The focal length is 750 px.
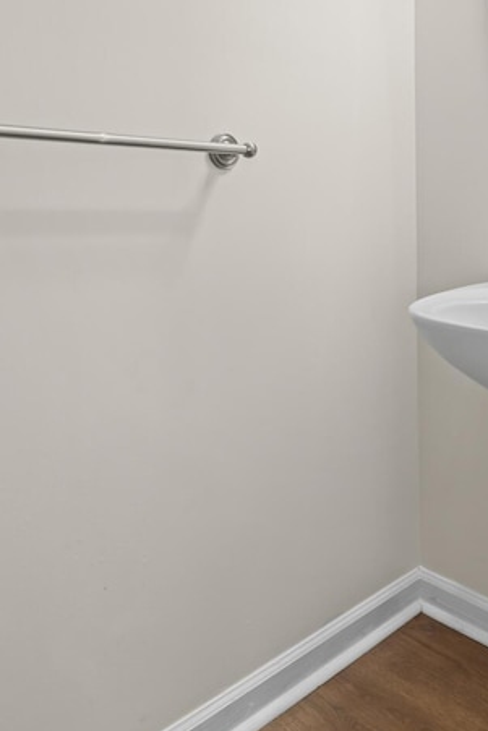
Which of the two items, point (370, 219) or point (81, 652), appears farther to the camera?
point (370, 219)

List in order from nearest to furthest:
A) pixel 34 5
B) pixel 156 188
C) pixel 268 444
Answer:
pixel 34 5 < pixel 156 188 < pixel 268 444

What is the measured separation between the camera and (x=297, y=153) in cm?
141

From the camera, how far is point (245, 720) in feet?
5.01

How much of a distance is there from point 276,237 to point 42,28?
564 mm

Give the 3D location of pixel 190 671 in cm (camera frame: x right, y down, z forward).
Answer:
(-8, 50, 144)

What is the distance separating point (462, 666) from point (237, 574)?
0.55 meters

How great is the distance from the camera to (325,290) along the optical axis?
60.1 inches

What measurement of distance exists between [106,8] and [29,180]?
297 mm

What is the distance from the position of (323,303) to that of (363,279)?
132 mm

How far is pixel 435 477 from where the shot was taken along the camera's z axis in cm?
177

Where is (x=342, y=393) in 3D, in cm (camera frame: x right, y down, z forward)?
(21, 5, 161)

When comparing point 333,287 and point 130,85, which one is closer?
point 130,85

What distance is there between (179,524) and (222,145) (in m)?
0.64

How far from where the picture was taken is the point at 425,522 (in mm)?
1821

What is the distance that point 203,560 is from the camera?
1420mm

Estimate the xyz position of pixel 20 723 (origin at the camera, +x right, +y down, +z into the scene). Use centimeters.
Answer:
(-31, 49, 124)

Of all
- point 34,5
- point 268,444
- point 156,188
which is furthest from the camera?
point 268,444

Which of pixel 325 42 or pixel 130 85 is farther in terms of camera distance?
pixel 325 42

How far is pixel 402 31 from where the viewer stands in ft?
5.09

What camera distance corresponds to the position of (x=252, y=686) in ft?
5.03

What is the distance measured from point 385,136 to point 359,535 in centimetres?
86

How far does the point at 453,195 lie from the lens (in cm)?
157
